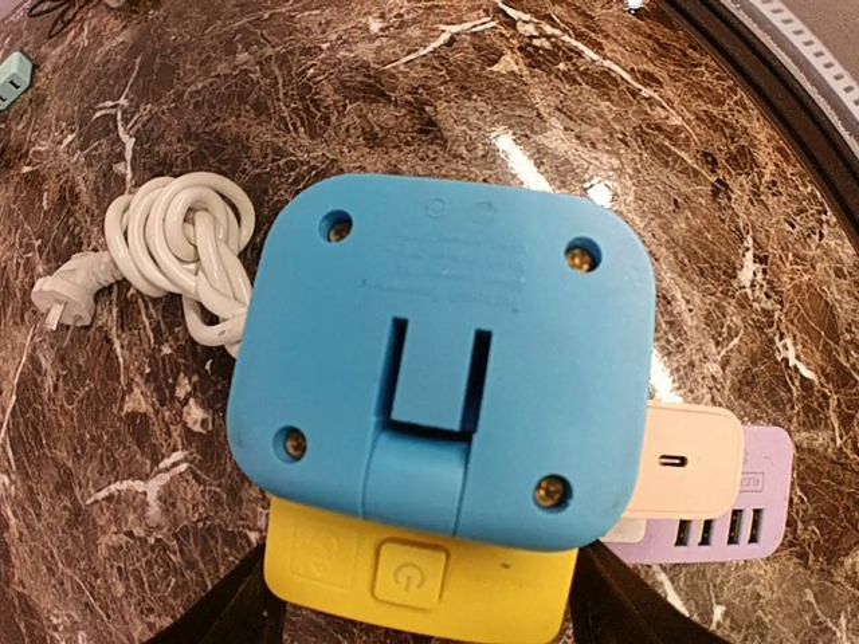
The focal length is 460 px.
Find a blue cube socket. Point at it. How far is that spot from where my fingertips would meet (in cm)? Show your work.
Where the fingertips would meet: pixel (429, 567), depth ≈ 9.2 cm
Blue cube socket: pixel (443, 369), depth ≈ 6.5 cm
Forward = object depth - fingertip depth = 6.5 - 9.2 = -2.7 cm
Right of the fingertips ≈ 0.1 cm
Down from the fingertips ≈ -4.8 cm
Total distance = √(forward² + right² + down²) = √((-2.7)² + 0.1² + (-4.8)²) = 5.5 cm
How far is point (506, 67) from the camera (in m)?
0.21
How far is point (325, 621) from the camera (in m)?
0.15
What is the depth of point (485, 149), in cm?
19.6
